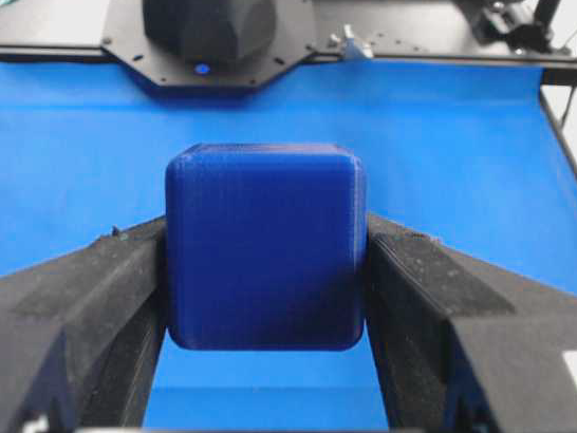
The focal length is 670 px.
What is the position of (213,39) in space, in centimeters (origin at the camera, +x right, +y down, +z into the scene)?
(-6.5, -15.4, 57.9)

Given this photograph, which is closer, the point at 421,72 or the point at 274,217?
the point at 274,217

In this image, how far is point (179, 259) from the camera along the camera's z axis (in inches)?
5.05

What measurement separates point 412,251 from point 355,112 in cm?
48.6

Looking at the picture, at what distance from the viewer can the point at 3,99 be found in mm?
571

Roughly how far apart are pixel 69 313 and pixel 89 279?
0.015 metres

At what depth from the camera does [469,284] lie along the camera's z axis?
0.107 meters

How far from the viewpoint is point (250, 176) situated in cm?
12.4

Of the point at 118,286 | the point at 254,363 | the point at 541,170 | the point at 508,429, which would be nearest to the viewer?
the point at 508,429

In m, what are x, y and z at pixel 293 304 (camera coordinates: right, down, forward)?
(0.001, 0.017, 0.128)

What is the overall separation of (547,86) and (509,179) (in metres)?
0.144

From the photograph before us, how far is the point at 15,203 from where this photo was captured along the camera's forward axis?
1.649ft

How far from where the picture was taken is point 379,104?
2.005 feet

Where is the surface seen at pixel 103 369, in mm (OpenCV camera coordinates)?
(-36, 29, 129)

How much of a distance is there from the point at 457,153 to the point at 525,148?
6.3cm

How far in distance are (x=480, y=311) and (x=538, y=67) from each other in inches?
23.05

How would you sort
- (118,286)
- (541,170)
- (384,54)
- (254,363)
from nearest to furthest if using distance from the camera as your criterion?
1. (118,286)
2. (254,363)
3. (541,170)
4. (384,54)

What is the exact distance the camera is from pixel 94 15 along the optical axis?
669 mm

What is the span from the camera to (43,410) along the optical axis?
3.47 inches

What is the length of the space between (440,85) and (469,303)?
54.8 cm

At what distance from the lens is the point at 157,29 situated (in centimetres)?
59.0

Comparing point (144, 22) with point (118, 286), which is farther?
point (144, 22)

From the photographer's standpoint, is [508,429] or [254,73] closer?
[508,429]
